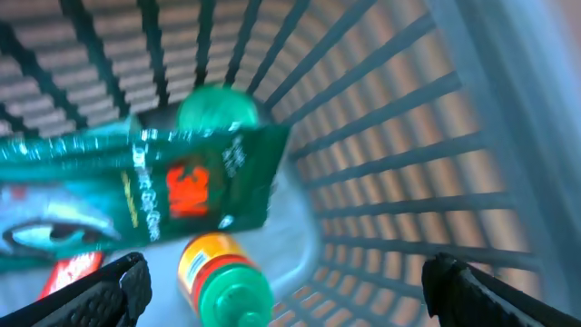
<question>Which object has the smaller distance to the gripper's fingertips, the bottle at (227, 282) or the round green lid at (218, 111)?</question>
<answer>bottle</answer>
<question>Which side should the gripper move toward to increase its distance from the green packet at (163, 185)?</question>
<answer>right</answer>
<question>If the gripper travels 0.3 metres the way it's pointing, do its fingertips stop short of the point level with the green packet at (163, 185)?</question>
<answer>no</answer>
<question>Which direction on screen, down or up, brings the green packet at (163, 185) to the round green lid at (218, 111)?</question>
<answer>up</answer>
